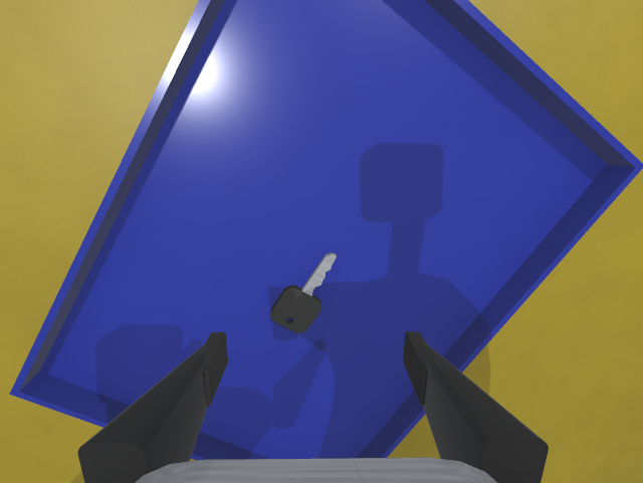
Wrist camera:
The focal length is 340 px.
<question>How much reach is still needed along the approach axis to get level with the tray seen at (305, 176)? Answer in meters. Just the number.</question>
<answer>0.061</answer>
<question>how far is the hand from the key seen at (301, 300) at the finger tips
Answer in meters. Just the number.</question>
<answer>0.062</answer>
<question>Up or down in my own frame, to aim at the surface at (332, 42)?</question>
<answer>up</answer>
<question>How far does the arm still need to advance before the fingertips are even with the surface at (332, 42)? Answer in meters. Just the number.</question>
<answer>0.059</answer>
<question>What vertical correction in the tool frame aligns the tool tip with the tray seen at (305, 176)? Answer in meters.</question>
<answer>up by 0.054</answer>
